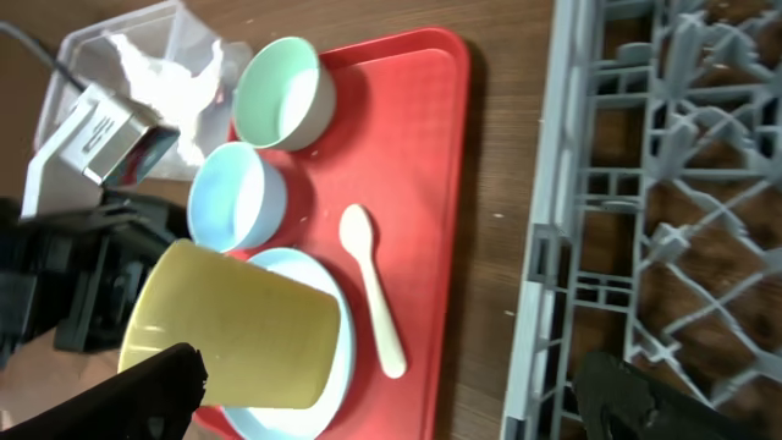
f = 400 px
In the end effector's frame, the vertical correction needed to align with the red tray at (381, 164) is 4 cm down.
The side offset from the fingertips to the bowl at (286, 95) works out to 12 cm to the left.
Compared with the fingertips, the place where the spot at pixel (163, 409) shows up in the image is lower.
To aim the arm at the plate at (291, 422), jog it 9 cm to the left and 26 cm down.
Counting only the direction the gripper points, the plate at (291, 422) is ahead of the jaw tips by 18 cm.
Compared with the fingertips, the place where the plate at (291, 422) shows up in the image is lower.
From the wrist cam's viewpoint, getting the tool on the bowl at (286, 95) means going up.
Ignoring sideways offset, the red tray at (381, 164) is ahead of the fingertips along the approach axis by 29 cm.
